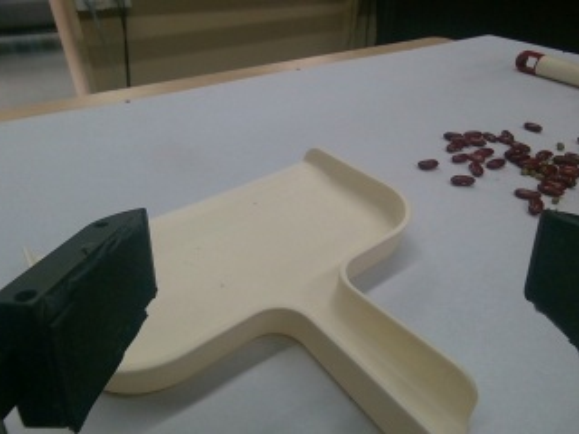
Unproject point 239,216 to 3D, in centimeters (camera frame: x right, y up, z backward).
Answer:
(-2.8, 0.0, -22.6)

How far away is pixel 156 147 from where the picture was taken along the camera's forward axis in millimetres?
297

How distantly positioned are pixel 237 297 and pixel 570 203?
21.7cm

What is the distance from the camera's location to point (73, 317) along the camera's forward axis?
0.064 m

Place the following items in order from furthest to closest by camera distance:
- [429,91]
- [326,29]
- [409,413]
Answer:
[326,29]
[429,91]
[409,413]

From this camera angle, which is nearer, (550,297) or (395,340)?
(550,297)

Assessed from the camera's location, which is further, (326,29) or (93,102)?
(326,29)

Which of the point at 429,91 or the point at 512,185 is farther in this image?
the point at 429,91

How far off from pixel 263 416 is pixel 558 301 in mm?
98

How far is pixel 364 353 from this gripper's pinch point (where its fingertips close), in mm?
69

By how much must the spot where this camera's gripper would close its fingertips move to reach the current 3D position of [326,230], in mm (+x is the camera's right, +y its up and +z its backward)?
(8, -5, -105)

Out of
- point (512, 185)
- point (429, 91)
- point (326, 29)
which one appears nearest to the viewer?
point (512, 185)

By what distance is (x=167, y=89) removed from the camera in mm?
449

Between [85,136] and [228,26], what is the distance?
139.1 cm

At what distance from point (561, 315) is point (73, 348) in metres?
0.096

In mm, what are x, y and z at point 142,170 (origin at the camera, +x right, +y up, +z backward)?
(-100, 31, -269)

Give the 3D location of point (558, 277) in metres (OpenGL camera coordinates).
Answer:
(0.059, -0.013, -0.084)

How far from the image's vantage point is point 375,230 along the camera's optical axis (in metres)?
0.215

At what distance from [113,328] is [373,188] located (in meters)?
0.176

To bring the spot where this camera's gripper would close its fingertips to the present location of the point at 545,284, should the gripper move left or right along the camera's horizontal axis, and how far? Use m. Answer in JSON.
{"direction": "right", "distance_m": 0.046}

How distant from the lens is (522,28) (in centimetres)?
96.4

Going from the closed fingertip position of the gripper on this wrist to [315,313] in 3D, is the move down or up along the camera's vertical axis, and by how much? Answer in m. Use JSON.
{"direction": "down", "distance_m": 0.040}

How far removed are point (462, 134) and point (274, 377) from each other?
26.7 centimetres

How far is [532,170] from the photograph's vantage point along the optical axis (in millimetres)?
269

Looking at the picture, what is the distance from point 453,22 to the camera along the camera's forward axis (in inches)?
45.99

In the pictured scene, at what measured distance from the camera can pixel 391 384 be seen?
14.3cm

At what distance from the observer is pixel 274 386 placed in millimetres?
143
